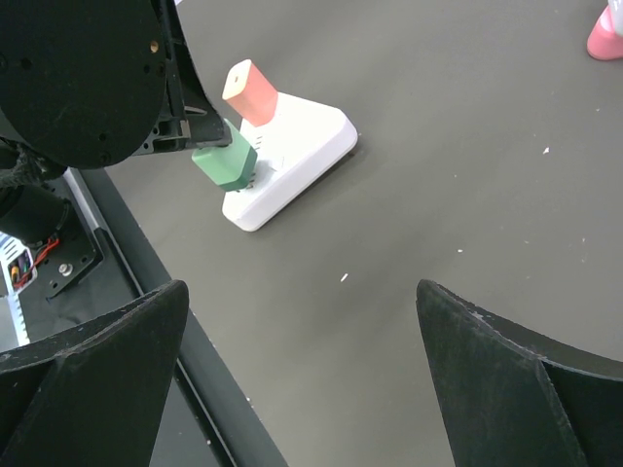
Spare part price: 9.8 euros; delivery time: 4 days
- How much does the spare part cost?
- 9.8 euros
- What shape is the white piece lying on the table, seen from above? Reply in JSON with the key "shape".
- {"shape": "rounded rectangle"}
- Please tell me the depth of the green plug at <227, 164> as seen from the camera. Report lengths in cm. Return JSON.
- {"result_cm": 29.6}
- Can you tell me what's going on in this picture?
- A black robot arm reaches in from the left to a green piece on a white base that also has an orange-pink piece on it, on a grey table, with two dark gripper fingers in the foreground.
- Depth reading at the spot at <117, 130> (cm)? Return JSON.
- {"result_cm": 10.8}
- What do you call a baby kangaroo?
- A joey
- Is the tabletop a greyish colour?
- Yes, the tabletop is greyish.
